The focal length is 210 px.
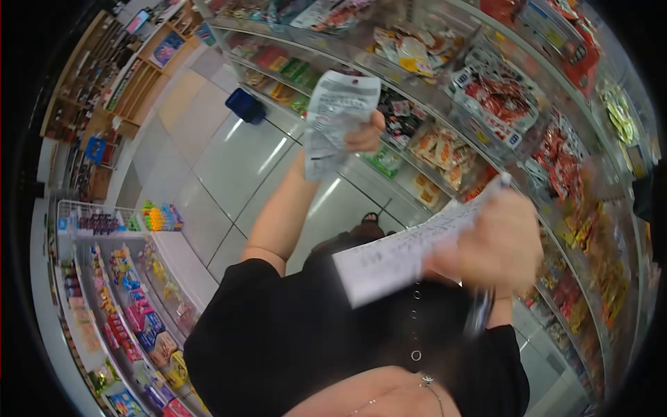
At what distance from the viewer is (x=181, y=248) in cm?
133.7

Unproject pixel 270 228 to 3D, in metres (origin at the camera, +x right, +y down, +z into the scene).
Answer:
(-0.115, 0.025, 0.344)

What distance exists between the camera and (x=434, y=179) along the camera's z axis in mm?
691

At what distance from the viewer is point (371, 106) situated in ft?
0.784

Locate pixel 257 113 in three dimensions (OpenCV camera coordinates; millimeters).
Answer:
(-633, -762, 1420)

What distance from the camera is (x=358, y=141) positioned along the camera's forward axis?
0.925 ft

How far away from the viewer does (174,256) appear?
123.5 cm

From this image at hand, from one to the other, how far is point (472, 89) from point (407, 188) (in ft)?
2.039

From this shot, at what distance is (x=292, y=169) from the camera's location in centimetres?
34.2

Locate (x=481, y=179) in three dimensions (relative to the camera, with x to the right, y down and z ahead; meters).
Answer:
(0.504, -0.121, 0.632)

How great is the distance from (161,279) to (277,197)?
148.8 cm

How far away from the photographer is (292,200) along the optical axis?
0.344 m

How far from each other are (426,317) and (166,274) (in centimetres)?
150.6

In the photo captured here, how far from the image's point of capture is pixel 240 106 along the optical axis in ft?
4.366

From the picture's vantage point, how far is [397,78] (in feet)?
1.364
